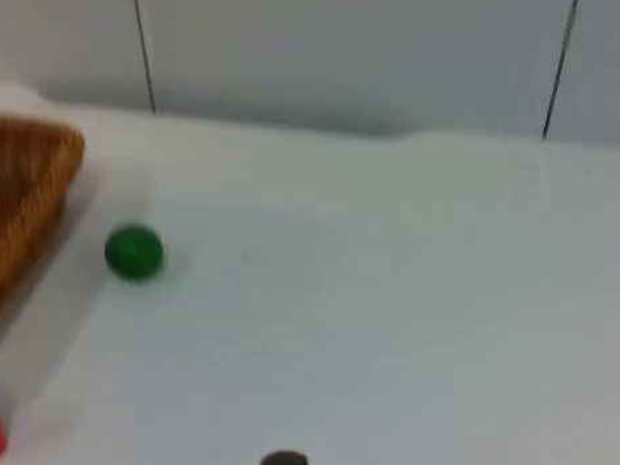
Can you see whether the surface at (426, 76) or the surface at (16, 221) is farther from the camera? Depth comparison of the surface at (426, 76) and the surface at (16, 221): the farther is the surface at (426, 76).
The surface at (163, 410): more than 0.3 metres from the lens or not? yes
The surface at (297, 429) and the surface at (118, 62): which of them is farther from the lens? Ranking the surface at (297, 429) and the surface at (118, 62) by depth, the farther comes out as the surface at (118, 62).
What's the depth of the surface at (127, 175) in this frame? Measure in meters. Relative to the camera, the surface at (127, 175) sits at a depth of 0.754 metres.
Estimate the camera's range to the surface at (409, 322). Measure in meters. The estimated depth of the surface at (409, 322) from the camera is 0.599 metres.
